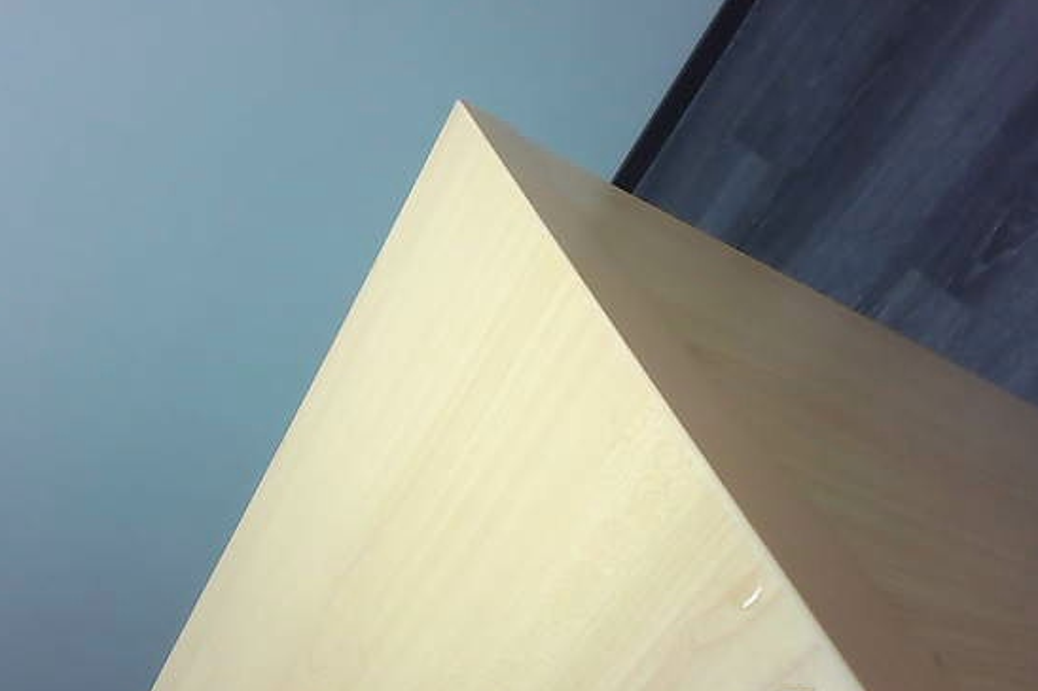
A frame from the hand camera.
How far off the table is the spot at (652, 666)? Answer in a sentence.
Relative to the table, the height of the spot at (652, 666) is 0.0 centimeters.

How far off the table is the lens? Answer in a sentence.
The lens's height over the table is 14.2 centimeters.

